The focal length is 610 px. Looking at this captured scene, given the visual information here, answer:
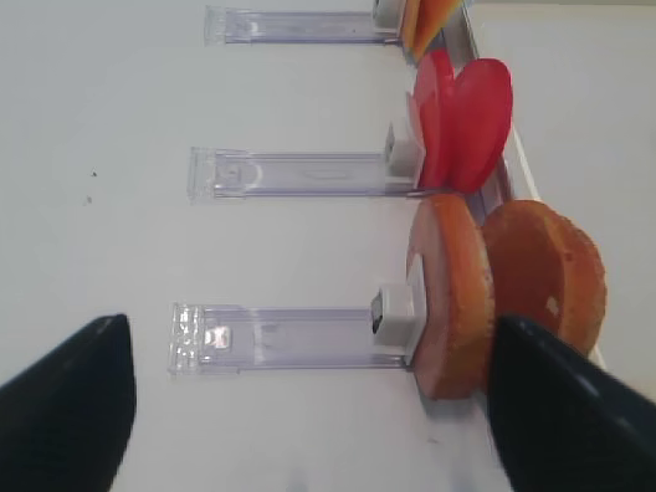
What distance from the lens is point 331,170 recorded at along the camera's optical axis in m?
0.403

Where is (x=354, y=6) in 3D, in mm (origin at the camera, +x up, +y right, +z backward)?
(199, 22, -495)

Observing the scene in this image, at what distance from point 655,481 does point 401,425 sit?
25.9cm

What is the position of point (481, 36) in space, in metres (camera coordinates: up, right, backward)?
(0.169, 0.124, -0.486)

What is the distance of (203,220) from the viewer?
1.237ft

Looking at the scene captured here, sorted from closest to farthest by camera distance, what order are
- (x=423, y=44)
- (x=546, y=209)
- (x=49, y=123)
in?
(x=546, y=209), (x=49, y=123), (x=423, y=44)

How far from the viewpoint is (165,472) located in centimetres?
30.1

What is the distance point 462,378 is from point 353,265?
0.372 feet

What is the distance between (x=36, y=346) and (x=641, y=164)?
39.4cm

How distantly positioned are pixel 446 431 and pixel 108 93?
316 millimetres

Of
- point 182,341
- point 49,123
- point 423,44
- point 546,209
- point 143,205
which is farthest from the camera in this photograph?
point 423,44

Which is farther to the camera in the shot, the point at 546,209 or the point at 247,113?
the point at 247,113

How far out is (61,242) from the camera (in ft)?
1.189

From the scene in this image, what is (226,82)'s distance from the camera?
44.0 centimetres

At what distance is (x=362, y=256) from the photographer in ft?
1.217

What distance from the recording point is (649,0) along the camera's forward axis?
50.7 centimetres

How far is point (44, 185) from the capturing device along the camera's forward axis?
0.383 m

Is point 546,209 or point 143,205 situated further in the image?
point 143,205

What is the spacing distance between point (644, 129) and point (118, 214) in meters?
0.363

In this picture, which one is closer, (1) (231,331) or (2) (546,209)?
(2) (546,209)

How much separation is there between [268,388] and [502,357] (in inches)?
8.93

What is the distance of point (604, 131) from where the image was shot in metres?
0.434

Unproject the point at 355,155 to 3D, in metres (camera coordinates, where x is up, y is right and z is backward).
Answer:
(0.061, 0.019, -0.411)
